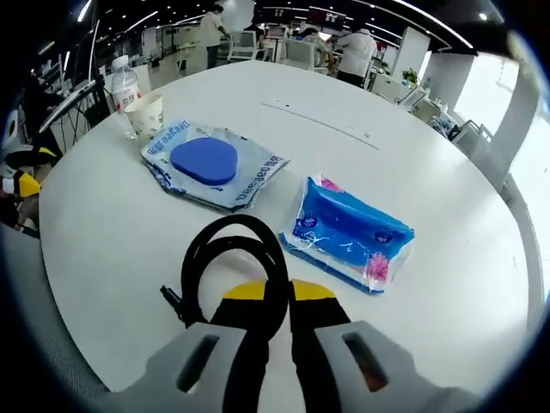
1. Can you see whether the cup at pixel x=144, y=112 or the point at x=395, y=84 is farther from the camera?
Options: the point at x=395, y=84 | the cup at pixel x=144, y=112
the point at x=395, y=84
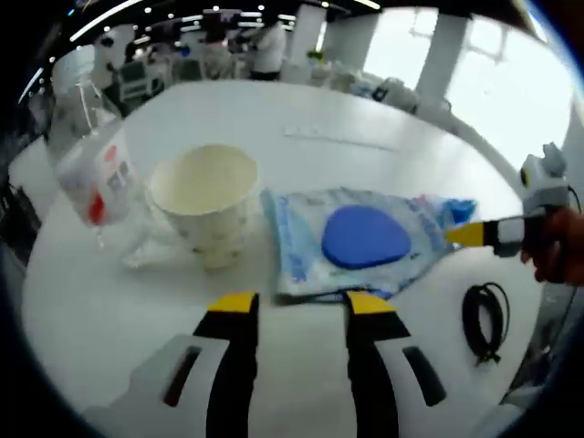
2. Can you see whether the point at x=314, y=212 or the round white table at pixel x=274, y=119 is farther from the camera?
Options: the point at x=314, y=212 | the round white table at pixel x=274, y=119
the round white table at pixel x=274, y=119
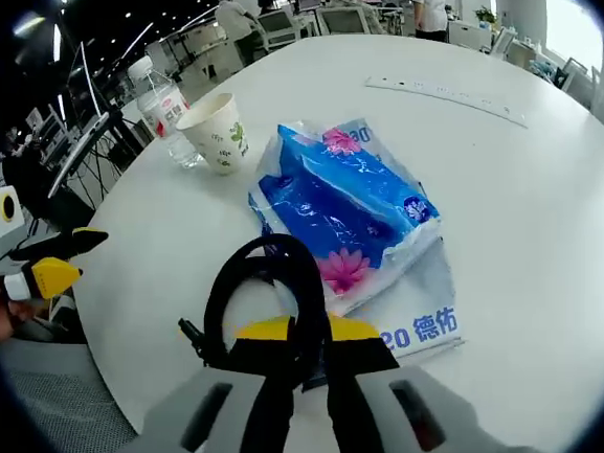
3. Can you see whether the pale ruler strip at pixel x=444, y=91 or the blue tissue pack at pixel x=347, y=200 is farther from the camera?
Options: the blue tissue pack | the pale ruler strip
the pale ruler strip
